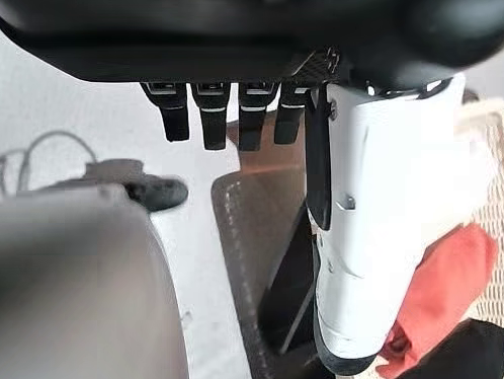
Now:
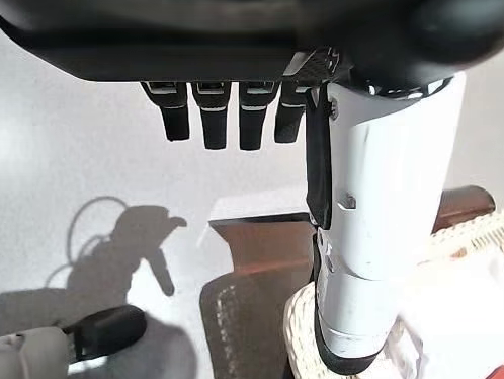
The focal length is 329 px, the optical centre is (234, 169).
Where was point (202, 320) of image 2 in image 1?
[213, 208]
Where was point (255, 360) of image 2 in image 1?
[257, 241]
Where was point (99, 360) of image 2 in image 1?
hidden
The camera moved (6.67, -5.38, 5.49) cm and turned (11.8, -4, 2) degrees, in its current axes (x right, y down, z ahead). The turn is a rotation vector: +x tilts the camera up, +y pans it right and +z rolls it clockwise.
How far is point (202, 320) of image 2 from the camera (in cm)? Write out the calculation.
Match in image 1: (213, 208)
Lens distortion: small
With the camera's turn undone = (213, 208) rotated by (-11.8, 4, -2) degrees = (238, 280)
Parallax in y = 280 - 320 = -40 px
Pixels from centre = 280 - 169 = 111 px
Depth = (focal length · move down - pixels from centre · move ahead) / parallax = (329 · (-5.38) - 111 · 5.49) / (-40) = (-1770.02 - 609.39) / (-40) = -2379.41 / (-40) = 59.5 cm
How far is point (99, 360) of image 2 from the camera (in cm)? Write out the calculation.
Match in image 1: hidden, so can't triangulate
Depth by eye ≈ 52.4 cm
